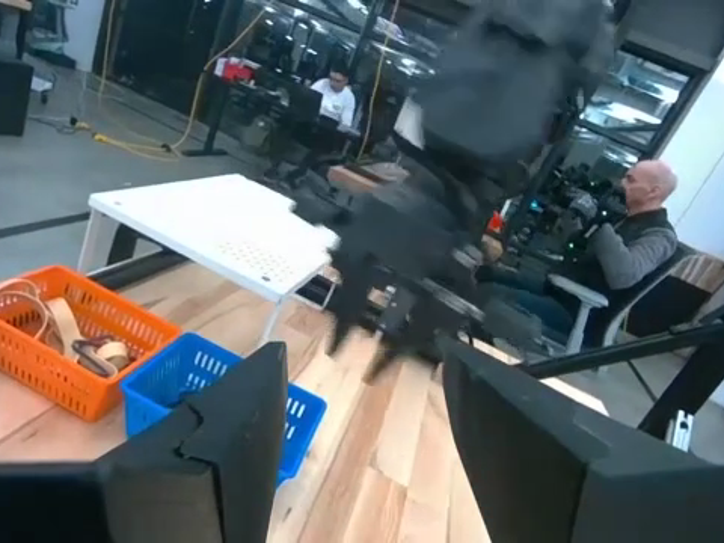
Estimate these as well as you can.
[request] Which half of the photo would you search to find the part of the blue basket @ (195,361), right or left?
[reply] left
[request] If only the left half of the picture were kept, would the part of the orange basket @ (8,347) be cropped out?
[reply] no
